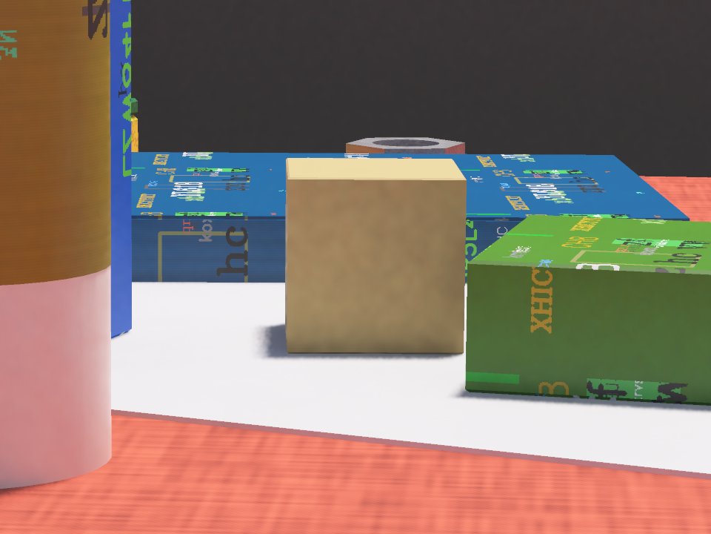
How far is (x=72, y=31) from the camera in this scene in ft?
1.648

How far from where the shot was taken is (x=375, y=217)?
637mm

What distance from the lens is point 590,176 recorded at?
854 millimetres

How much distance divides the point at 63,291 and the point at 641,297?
0.143 meters

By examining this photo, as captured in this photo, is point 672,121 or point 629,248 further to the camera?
point 672,121

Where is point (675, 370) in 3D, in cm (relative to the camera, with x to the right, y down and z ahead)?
(7.2, 2.3, 58.4)

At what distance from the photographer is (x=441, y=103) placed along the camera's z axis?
1.251 m

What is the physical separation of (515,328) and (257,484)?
102mm

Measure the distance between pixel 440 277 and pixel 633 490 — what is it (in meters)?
0.141

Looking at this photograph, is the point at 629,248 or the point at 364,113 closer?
the point at 629,248

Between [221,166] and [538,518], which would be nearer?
[538,518]

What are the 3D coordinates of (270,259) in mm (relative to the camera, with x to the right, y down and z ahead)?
(-24, -2, 751)

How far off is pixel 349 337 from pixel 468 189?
0.184 metres

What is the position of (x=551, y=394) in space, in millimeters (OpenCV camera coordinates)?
(45, 29, 592)

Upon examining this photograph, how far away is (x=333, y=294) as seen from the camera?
0.640m

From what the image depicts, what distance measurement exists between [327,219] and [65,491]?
0.499 ft

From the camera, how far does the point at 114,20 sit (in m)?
0.649

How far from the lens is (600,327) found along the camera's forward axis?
587 mm

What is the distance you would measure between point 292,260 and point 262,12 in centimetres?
62.5

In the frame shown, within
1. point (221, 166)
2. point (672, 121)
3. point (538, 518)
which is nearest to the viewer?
point (538, 518)

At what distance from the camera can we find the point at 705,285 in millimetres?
580

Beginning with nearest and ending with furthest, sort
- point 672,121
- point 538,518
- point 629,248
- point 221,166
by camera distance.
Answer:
point 538,518 < point 629,248 < point 221,166 < point 672,121

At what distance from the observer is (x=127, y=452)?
538mm
